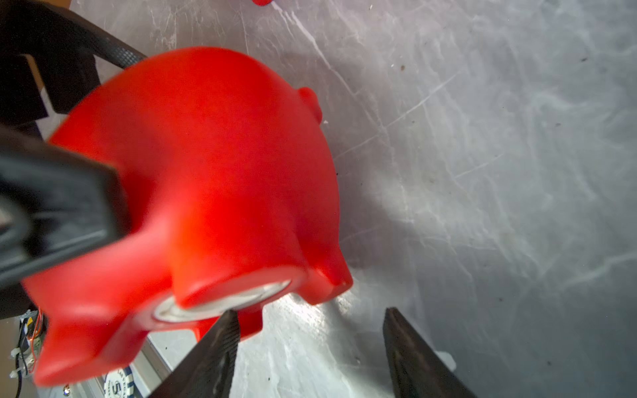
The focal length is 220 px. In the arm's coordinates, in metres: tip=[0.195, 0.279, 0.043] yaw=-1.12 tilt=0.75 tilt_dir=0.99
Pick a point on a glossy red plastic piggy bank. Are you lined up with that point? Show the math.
Glossy red plastic piggy bank: at (206, 133)
Spot straight below the gripper: (338, 302)
Gap right in the image ≈ -0.006 m
Gap up in the image ≈ 0.059 m
Image right, in the arm's axes = (cos(yaw), sin(yaw)) = (cos(-1.12), sin(-1.12)) = (0.436, -0.900)
Image up, in the arm's axes = (-sin(yaw), cos(yaw)) = (0.900, 0.436)
Move = gap right × image right + gap up × image up = -0.006 × (0.436, -0.900) + 0.059 × (0.900, 0.436) = (0.050, 0.031) m
New position = tip + move = (0.195, 0.279) + (0.050, 0.031) = (0.245, 0.310) m
Length of the move = √(0.050² + 0.031²) = 0.059 m
Lined up (within 0.02 m)? 0.059 ≥ 0.02, so no
